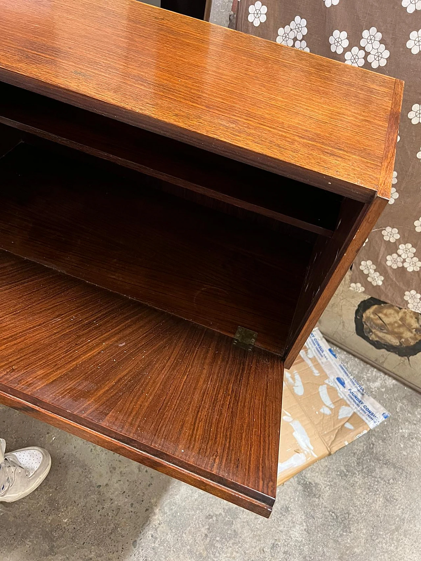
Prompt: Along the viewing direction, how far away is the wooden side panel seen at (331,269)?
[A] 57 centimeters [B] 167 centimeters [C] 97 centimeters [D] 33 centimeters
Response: C

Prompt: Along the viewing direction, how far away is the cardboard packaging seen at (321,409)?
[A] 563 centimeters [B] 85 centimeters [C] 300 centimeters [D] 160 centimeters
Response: D

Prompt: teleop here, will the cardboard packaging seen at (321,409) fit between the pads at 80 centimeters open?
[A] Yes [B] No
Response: A

